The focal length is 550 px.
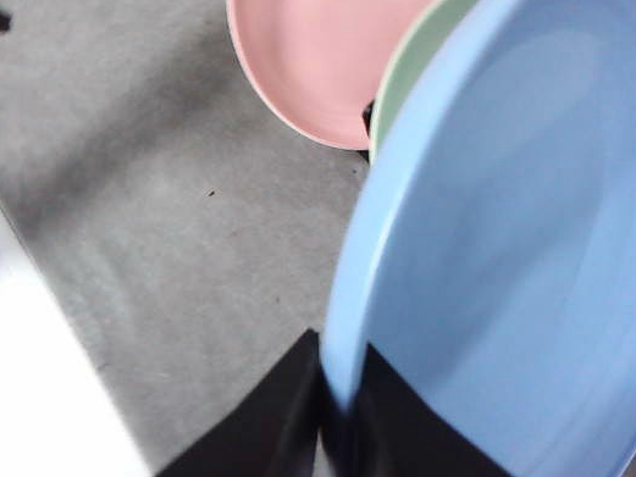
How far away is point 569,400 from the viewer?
0.19 metres

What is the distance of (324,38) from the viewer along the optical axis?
419 mm

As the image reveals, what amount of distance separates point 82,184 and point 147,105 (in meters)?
0.09

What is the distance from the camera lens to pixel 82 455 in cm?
41.4

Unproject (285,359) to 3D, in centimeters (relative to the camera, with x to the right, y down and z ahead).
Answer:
(-0.6, 2.3, 10.6)

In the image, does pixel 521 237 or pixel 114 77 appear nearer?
pixel 521 237

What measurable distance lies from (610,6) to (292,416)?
12.1 cm

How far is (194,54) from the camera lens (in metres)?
0.51

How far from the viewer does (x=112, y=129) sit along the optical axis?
0.50 metres

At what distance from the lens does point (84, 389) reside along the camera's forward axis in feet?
1.41

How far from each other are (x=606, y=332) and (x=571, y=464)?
0.05 metres

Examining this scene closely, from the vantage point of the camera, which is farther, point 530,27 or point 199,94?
point 199,94

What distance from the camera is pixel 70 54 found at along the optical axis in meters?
0.54

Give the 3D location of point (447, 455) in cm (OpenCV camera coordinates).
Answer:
(1.7, 2.9, 7.4)

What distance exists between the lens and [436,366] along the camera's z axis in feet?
0.49

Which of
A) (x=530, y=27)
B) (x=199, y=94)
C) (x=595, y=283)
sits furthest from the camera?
(x=199, y=94)

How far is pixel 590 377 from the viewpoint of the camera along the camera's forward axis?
195 millimetres

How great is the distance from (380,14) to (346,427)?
1.287ft

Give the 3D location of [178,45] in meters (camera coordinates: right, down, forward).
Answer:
(-0.132, -0.183, 0.519)

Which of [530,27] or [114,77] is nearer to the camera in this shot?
[530,27]

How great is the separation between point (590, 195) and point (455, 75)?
0.10m

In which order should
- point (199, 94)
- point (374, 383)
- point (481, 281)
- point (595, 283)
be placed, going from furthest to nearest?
point (199, 94) > point (595, 283) > point (481, 281) > point (374, 383)

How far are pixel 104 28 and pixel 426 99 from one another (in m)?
0.54
